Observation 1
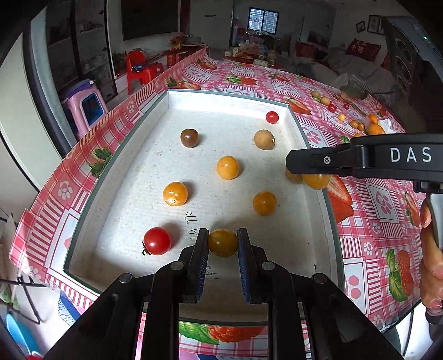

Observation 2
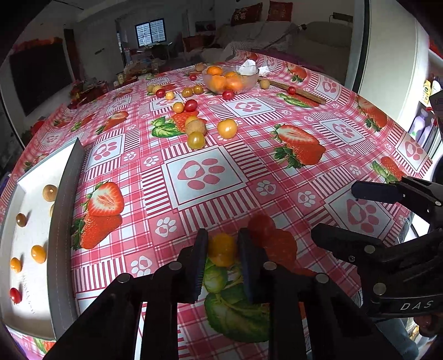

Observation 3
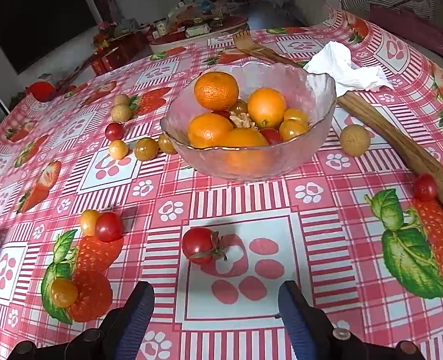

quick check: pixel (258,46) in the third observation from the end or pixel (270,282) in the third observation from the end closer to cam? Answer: pixel (270,282) in the third observation from the end
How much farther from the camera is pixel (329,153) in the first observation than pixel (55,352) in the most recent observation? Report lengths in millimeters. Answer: 35
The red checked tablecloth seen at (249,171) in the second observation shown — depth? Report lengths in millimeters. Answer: 172
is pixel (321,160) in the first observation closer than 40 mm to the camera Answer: nope
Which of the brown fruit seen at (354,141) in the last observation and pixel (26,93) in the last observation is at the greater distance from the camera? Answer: pixel (26,93) in the last observation
